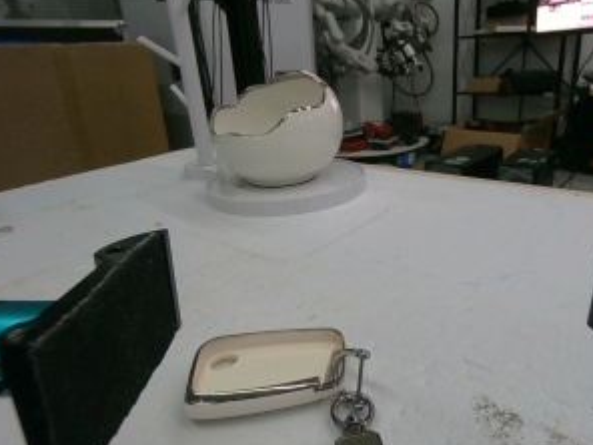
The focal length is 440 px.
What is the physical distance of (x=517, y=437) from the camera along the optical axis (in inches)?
5.79

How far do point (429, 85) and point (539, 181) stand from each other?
6.478ft

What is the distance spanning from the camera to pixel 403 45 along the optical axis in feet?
9.852

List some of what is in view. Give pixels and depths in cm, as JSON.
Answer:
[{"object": "key fob", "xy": [265, 369], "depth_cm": 19.4}]

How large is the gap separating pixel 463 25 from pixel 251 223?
10.672ft

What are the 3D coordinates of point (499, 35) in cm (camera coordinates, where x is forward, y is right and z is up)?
(270.2, 131.1, 120.9)

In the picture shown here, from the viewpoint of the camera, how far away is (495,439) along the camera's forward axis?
148 mm

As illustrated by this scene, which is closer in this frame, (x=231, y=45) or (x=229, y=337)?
(x=229, y=337)

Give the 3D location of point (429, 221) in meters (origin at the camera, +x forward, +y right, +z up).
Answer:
(0.346, 0.109, 0.001)

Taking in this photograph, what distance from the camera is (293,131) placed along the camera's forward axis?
393 millimetres

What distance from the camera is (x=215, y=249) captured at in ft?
1.113

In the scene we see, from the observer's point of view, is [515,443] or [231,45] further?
[231,45]

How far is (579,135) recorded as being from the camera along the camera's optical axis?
2.347 m

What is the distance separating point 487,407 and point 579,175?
278.2cm

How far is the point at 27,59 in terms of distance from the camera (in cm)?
156.9

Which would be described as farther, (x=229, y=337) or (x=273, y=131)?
(x=273, y=131)

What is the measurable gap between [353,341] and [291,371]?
0.123 feet

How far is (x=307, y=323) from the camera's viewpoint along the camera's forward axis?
23.2 cm
